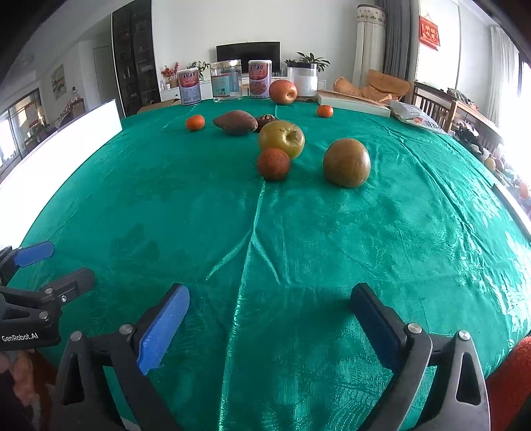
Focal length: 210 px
If a photographer sorted just the white canister at pixel (302, 81) and the brown-green round fruit at pixel (347, 162) into near and far layers, would the white canister at pixel (302, 81) go in the background or the foreground?
Answer:
The background.
Ignoring the half of the frame that the part of the flat box at pixel (351, 100) is missing from, which half remains to look at, right or left?
Answer:
Right.
With two side-by-side cameras at this spot, which would have the bigger pixel offset between views: the brown-green round fruit at pixel (347, 162) or the red apple at pixel (282, 92)?
Answer:
The brown-green round fruit.
